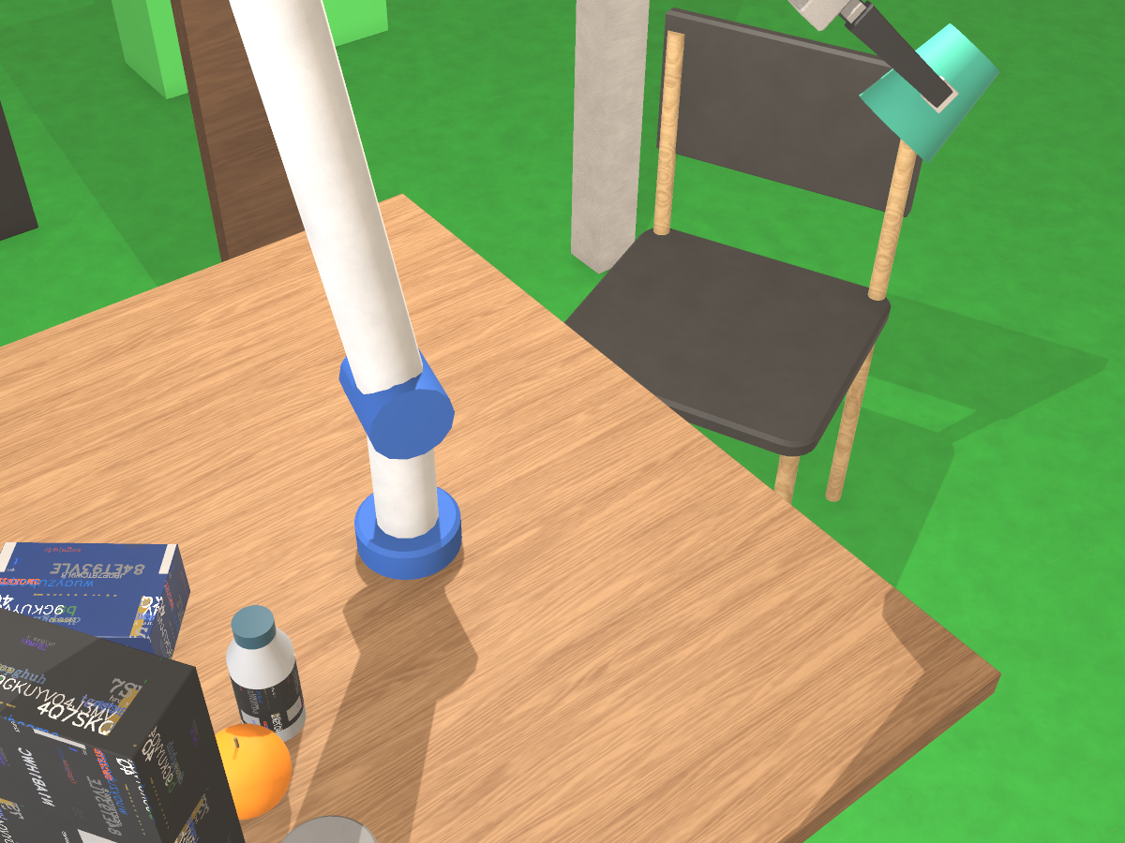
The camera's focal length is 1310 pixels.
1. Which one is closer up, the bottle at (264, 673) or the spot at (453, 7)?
the bottle at (264, 673)
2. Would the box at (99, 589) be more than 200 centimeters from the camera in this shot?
no
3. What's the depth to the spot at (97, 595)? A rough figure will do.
102 centimeters
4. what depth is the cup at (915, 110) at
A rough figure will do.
105 centimeters
